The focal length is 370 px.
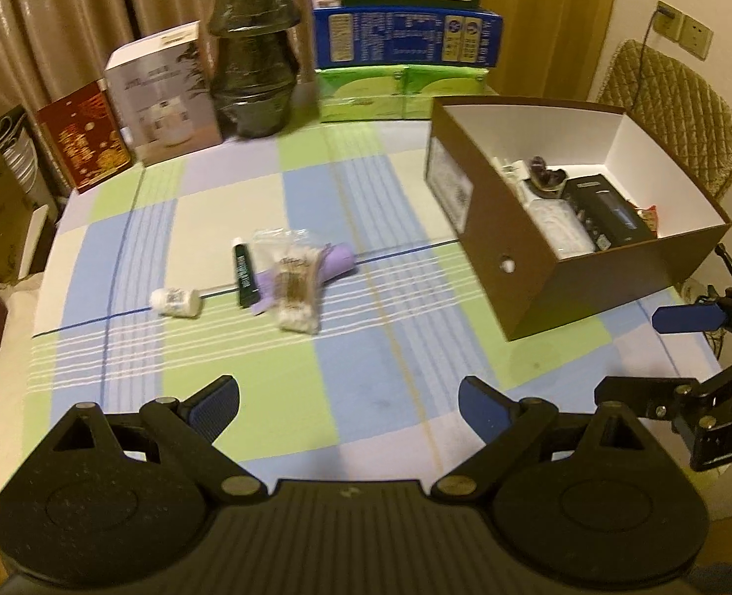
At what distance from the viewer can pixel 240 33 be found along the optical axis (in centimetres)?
33.6

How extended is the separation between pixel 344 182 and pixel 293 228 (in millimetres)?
93

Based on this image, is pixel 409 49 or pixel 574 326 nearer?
pixel 574 326

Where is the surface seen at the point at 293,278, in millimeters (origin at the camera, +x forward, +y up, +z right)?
(309, 16, -62)

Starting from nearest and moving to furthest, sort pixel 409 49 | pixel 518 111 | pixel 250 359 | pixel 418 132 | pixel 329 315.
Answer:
pixel 250 359 → pixel 329 315 → pixel 518 111 → pixel 409 49 → pixel 418 132

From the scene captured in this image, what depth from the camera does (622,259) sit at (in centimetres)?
24.1

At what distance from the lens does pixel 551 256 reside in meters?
0.23

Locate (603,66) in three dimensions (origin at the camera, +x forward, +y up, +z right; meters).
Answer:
(0.682, 0.607, 0.644)

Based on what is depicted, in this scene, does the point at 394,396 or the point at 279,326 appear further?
the point at 279,326

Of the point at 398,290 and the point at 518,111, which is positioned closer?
the point at 398,290

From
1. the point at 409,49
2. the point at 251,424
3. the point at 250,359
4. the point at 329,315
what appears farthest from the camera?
the point at 409,49

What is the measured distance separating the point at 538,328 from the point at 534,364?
1.28 inches

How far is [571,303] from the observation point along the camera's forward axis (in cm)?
28.0

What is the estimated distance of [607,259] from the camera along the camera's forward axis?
234 mm

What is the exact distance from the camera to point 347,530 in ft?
0.17

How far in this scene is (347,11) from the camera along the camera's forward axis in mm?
363

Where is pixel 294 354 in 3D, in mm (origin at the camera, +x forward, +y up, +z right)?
(305, -48, -60)

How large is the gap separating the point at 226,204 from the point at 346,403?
0.902 feet

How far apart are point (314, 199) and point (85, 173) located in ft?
1.18

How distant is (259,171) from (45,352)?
1.135 ft

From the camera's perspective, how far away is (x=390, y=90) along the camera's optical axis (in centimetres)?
46.6

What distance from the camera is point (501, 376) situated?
0.968 feet

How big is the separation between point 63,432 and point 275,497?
57mm
